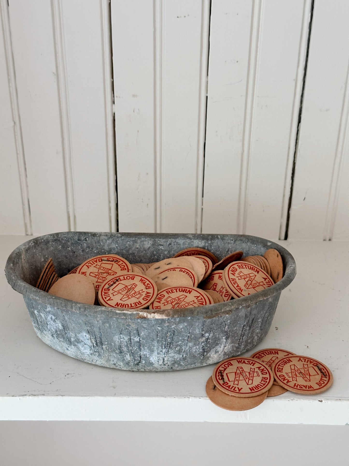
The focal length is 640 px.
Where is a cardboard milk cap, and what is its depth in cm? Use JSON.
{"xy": [242, 377], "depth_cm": 42.2}
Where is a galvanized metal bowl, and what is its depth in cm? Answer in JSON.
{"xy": [142, 327], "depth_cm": 41.2}
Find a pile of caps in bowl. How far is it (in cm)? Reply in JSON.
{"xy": [165, 279], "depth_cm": 49.3}
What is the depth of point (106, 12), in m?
0.616
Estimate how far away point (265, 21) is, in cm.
61.9
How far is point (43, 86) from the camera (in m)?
0.646
